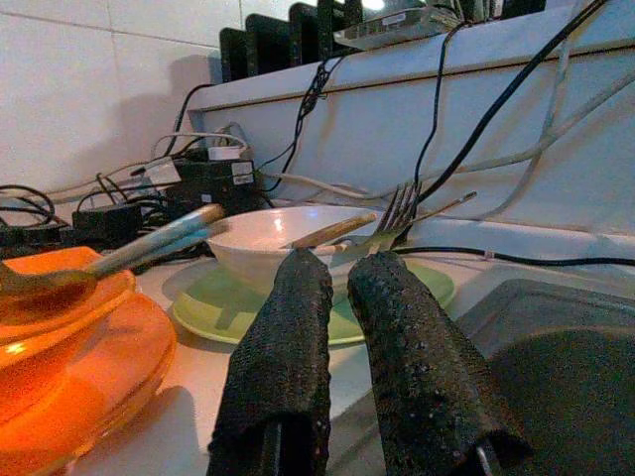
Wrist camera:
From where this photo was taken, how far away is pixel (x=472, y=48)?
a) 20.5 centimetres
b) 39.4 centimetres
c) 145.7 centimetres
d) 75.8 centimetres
b)
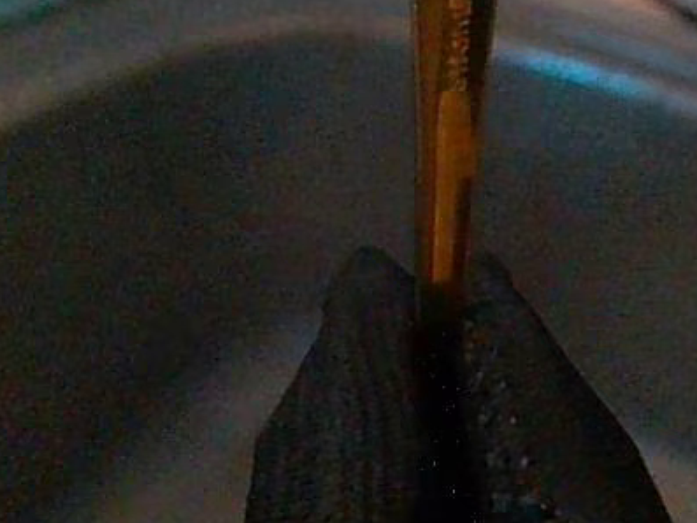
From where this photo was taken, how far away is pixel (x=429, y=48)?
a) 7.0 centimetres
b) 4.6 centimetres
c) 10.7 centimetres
a)
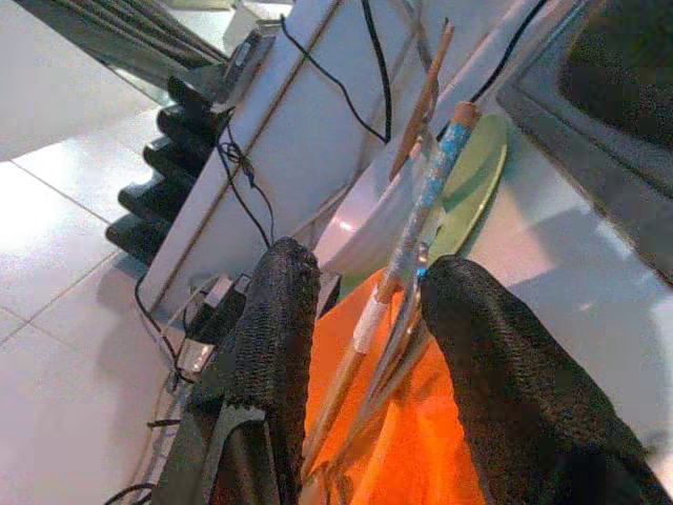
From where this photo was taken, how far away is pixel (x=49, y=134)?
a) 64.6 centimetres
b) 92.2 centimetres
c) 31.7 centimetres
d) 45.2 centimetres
b)
